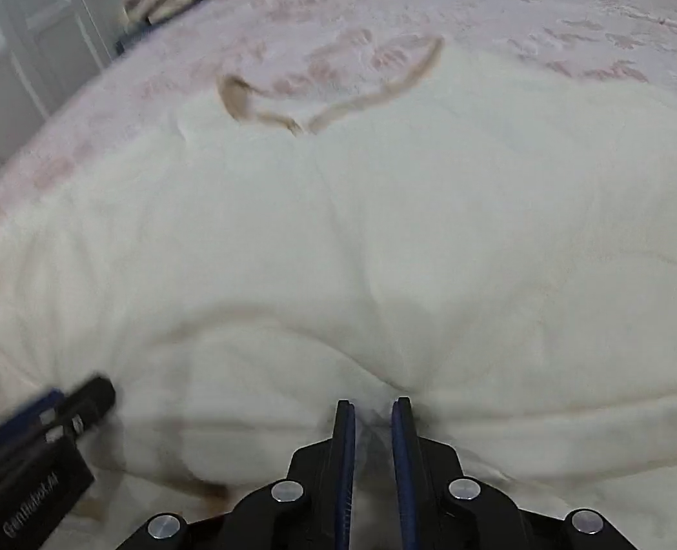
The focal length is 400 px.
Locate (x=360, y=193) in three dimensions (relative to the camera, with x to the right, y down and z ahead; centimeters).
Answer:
(1.0, -3.9, 19.0)

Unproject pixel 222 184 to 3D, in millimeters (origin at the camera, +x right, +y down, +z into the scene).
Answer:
(-68, -53, 225)

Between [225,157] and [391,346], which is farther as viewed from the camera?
[225,157]

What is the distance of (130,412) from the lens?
144 mm

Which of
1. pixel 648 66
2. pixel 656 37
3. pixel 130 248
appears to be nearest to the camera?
pixel 130 248

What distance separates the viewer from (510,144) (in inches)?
7.21

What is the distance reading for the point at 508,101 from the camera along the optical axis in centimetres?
20.6

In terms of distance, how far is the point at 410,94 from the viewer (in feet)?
0.785

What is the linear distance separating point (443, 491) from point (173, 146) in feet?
0.916

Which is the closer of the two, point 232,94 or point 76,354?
point 76,354

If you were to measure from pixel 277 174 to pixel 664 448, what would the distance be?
8.70 inches

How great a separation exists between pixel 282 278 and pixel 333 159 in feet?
0.274

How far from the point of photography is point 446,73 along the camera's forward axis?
24.0 centimetres

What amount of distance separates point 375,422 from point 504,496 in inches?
2.34

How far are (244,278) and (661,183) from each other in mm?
202

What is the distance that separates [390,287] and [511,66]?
193mm

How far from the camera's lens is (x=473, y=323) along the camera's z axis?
133 millimetres

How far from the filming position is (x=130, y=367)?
157mm

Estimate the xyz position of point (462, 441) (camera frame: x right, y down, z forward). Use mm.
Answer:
(38, 51, 113)

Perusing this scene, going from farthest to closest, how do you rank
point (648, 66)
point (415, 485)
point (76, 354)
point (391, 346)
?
point (648, 66), point (76, 354), point (391, 346), point (415, 485)

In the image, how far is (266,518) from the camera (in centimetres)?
6.5

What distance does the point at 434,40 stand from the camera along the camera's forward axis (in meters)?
0.367

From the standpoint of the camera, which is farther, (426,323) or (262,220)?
(262,220)
